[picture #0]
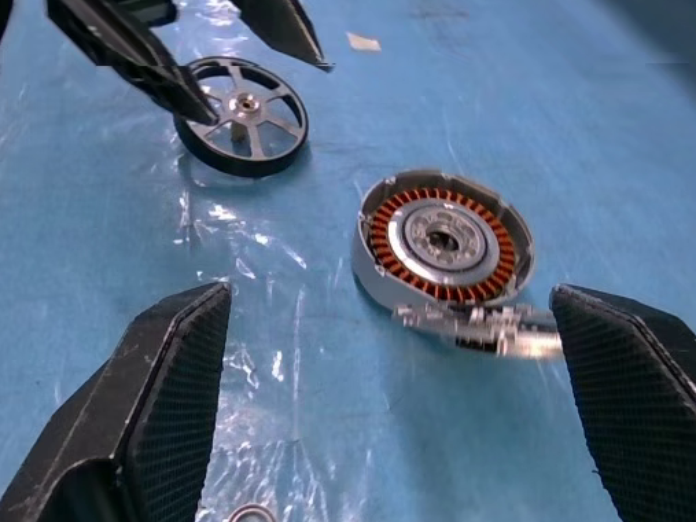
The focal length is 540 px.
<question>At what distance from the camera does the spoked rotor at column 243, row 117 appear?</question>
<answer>Approximately 13.5 inches.</answer>
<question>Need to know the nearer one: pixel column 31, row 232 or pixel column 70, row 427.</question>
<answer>Pixel column 70, row 427.</answer>
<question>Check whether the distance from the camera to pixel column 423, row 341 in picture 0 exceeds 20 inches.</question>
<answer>No.</answer>
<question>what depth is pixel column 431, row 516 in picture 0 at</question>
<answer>Approximately 8.9 inches.</answer>
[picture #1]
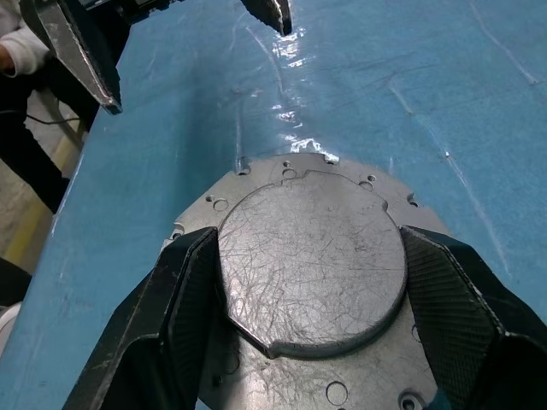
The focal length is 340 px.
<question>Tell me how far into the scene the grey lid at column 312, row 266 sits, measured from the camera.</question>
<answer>Approximately 3.6 inches.</answer>
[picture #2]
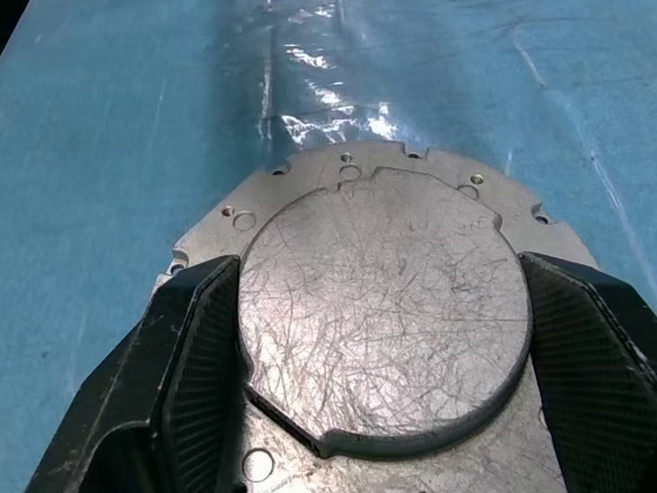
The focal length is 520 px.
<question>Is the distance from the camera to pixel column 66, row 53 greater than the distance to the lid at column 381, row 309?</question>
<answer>Yes.</answer>
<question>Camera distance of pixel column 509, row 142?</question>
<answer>Approximately 7.3 inches.</answer>
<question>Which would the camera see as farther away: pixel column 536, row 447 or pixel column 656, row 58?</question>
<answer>Pixel column 656, row 58.</answer>
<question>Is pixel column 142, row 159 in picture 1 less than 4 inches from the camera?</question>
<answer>No.</answer>
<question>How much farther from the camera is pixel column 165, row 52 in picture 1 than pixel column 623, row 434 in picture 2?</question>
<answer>11.0 inches.</answer>
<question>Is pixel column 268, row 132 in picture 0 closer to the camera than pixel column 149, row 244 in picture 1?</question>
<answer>No.</answer>
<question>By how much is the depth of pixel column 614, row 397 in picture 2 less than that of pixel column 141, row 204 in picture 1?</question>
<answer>5.6 inches.</answer>
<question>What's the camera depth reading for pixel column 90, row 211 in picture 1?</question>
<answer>Approximately 8.8 inches.</answer>
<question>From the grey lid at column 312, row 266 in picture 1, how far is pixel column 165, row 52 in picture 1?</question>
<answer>Approximately 13.1 inches.</answer>
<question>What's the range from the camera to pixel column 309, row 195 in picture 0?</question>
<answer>Approximately 13.5 inches.</answer>
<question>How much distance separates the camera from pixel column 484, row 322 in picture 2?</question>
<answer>Approximately 3.7 inches.</answer>
